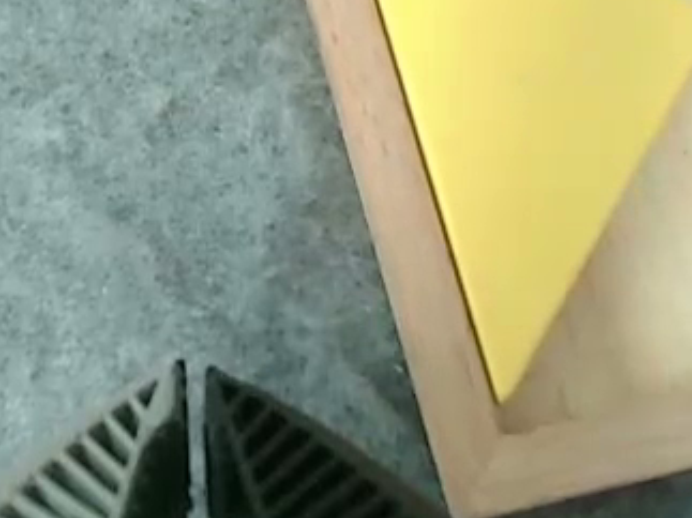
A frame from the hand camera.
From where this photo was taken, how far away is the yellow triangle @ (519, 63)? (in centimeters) Along the camera's viewing axis, the yellow triangle @ (519, 63) is 14.0 cm out.
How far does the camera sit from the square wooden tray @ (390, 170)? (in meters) Seen from the camera, the square wooden tray @ (390, 170) lies at a depth of 0.140 m.
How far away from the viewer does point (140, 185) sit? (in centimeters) From the viewpoint of this photo, point (140, 185) is 14.5 cm away.
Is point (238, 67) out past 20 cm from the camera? no
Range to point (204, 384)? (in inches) Point (204, 384) has a depth from the camera of 5.4 in.
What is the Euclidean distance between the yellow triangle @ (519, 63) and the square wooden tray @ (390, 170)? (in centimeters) The distance from the yellow triangle @ (519, 63) to the square wooden tray @ (390, 170) is 2.4 cm.
